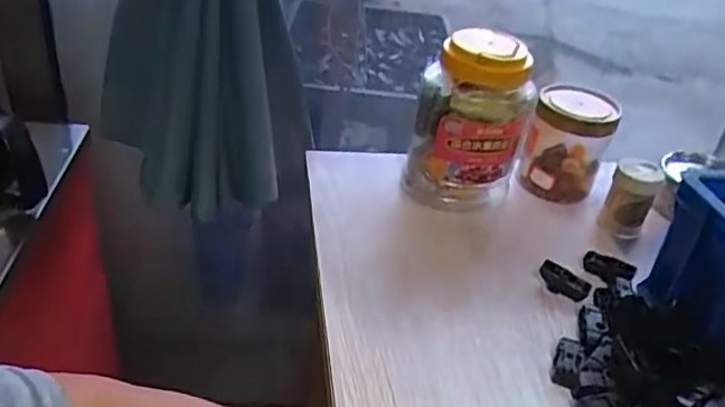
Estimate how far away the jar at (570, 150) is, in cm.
69.4
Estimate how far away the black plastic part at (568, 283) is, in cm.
57.2
